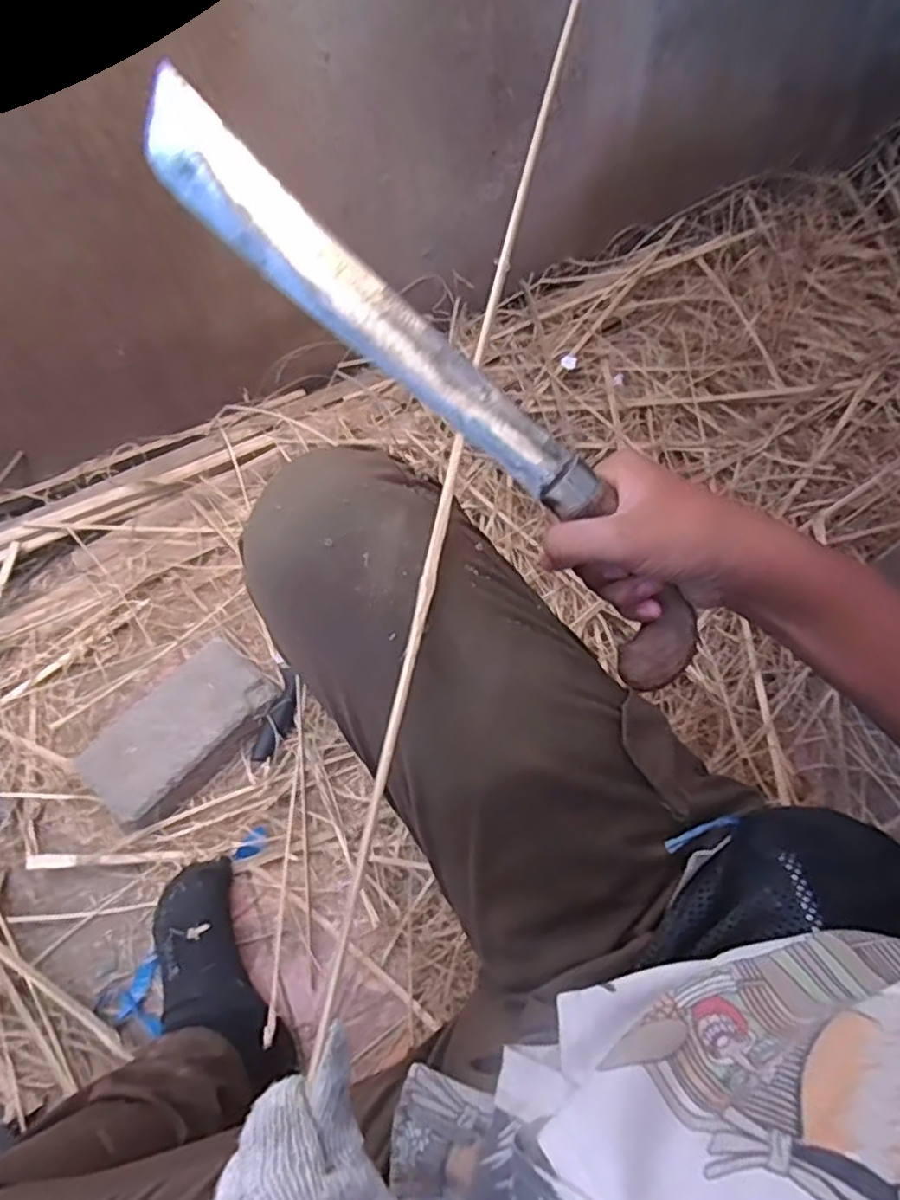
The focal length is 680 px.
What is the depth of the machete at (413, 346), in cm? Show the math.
Edges: (152, 85), (690, 660)
Actual size: about 40.8 cm
Apparent size = sqrt((690 - 152)^2 + (660 - 85)^2) = 787 px
Depth = focal length * actual size / apparent size = 680 * 40.8 / 787 = 35.3 cm
